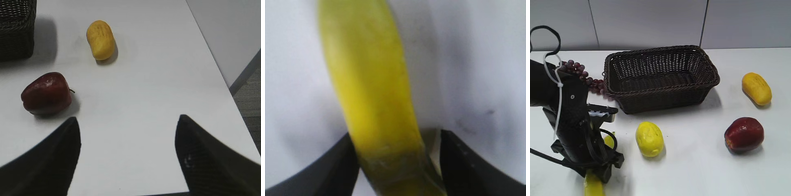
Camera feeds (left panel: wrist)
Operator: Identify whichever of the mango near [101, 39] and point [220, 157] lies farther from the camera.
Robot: The mango near [101, 39]
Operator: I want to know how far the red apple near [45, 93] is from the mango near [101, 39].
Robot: 186mm
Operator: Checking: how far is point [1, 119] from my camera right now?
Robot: 389mm
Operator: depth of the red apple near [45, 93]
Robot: 350mm
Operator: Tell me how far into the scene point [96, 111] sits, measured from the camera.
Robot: 403mm
